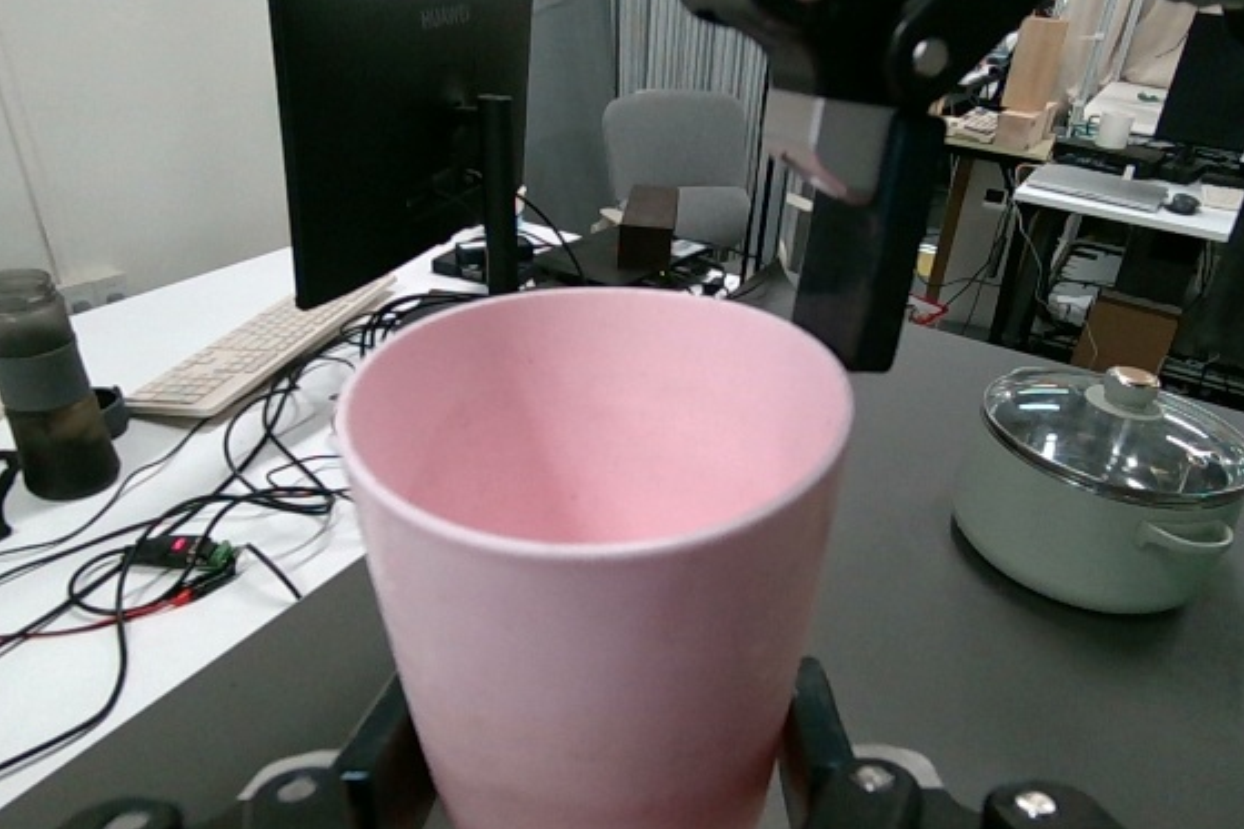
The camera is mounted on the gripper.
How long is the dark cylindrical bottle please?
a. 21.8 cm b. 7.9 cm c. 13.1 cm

a

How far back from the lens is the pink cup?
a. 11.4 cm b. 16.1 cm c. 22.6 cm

b

